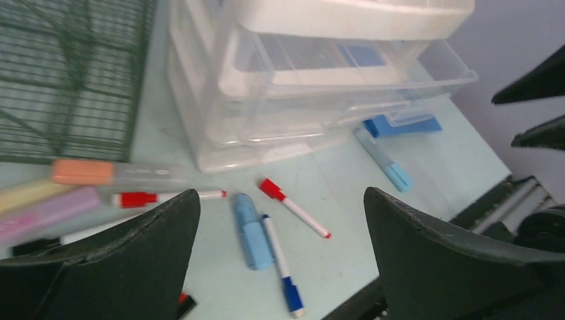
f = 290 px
[request] Relative to the camera, is the spot at [387, 167] farther off than the spot at [250, 307]? Return JSON.
[reply] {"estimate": true}
[request] The spot at [40, 46] — depth (centimeters)? Return JSON.
[reply] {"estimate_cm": 33}
[request] What's the camera depth reading for the spot at [486, 300] (centimeters)? Return JSON.
[reply] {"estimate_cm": 6}
[request] Estimate the camera's range to the spot at [10, 195]. (Unit: centimeters) Return JSON.
[reply] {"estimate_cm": 24}
[request] how far away is the spot at [170, 234] from the camera in this shot
(Unit: centimeters) Return JSON.
[reply] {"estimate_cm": 11}
